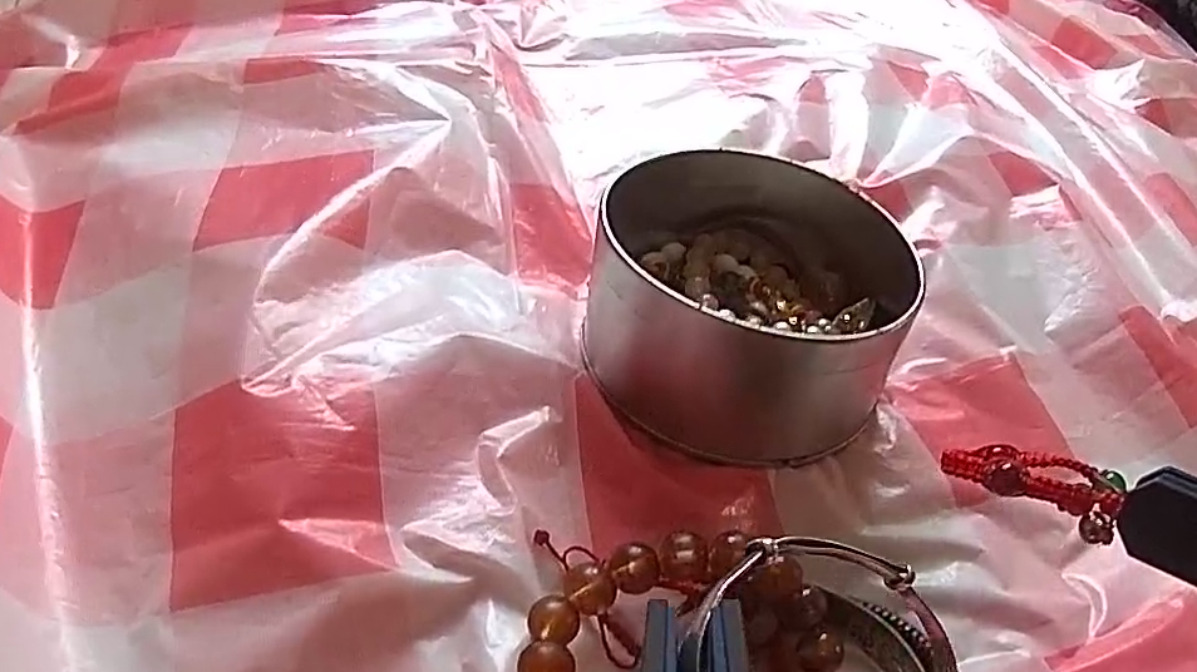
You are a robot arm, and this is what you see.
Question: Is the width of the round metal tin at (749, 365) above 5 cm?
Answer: Yes

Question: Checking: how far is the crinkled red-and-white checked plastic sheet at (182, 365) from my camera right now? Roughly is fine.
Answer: It's about 18 cm away.

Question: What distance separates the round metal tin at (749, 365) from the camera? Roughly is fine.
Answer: Roughly 20 cm from the viewpoint.

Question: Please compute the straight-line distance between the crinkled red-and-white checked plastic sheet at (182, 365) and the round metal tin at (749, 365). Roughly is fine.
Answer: It comes to 15 cm.

